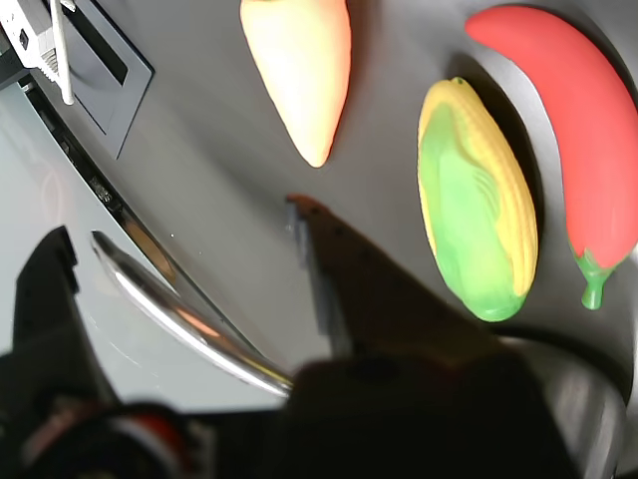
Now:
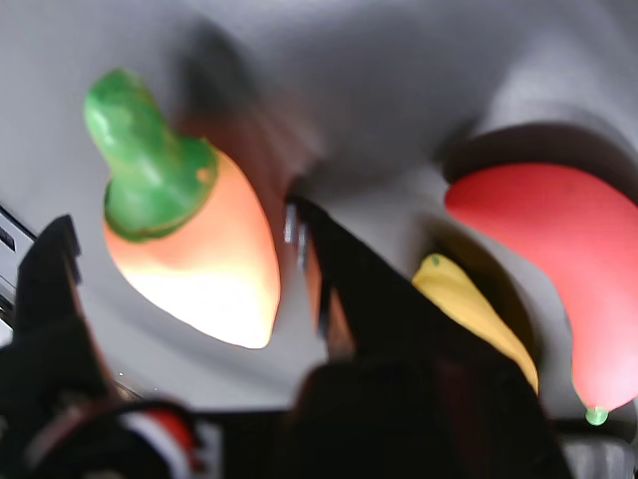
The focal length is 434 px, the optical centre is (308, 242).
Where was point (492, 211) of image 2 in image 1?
[492, 28]
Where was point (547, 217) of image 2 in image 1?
[525, 32]
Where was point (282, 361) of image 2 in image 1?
[331, 197]
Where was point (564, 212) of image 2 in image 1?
[537, 30]
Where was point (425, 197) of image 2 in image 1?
[457, 35]
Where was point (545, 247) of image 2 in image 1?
[525, 52]
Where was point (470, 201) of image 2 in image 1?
[479, 23]
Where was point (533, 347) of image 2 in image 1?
[538, 205]
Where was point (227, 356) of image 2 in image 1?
[286, 192]
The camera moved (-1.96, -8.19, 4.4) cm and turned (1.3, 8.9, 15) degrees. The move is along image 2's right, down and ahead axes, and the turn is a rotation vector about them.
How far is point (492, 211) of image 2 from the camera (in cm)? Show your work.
In image 1: (492, 28)
Lens distortion: too large to triangulate
Estimated depth ≈ 9.6 cm
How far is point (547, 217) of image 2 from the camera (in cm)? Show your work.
In image 1: (525, 32)
Lens distortion: too large to triangulate
Estimated depth ≈ 8.8 cm
